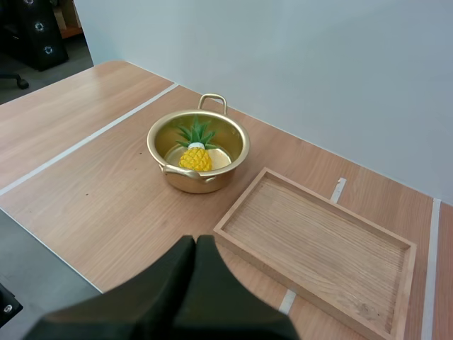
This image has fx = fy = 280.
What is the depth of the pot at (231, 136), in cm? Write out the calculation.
Real size: about 15.8 cm
Edges: (179, 111), (224, 186)
Size in pixels = sqrt((224 - 179)^2 + (186 - 111)^2) = 87 px
Depth = focal length * real size / size in pixels = 280 * 15.8 / 87 = 50.9 cm
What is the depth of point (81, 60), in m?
2.081
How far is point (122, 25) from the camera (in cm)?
67.1
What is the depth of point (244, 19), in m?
0.497
